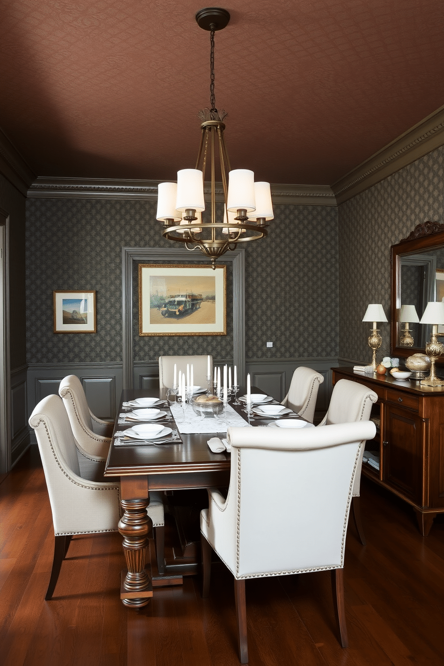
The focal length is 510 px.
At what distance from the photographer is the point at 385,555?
2982mm

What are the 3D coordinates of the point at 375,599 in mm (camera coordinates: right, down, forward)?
(754, 1313, 2496)

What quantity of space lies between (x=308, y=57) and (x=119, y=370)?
3.86m

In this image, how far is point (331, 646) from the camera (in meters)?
2.14

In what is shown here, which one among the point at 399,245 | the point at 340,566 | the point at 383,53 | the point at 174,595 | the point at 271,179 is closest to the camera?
the point at 340,566

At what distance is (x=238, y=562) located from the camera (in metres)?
2.00

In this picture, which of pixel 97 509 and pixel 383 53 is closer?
pixel 97 509

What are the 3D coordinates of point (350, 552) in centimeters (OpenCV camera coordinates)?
(76, 131, 302)

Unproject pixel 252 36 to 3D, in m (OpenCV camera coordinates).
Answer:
(0.17, -1.65, 2.83)

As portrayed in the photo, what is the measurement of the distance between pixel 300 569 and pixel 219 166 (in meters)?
4.29

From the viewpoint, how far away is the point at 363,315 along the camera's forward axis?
5461mm

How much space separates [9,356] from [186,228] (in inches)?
110

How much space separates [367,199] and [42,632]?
4.68 meters

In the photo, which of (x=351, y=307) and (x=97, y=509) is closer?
(x=97, y=509)

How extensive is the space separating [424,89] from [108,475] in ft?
10.5

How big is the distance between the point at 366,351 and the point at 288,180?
6.93 feet

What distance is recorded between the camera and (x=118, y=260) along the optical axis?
5797 millimetres

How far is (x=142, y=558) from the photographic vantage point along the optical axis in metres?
2.38

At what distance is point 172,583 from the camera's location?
8.61 ft

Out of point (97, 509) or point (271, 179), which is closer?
point (97, 509)

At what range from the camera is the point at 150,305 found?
582cm

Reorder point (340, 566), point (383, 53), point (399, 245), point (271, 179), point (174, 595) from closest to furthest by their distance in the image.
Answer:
point (340, 566)
point (174, 595)
point (383, 53)
point (399, 245)
point (271, 179)

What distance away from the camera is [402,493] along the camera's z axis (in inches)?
139
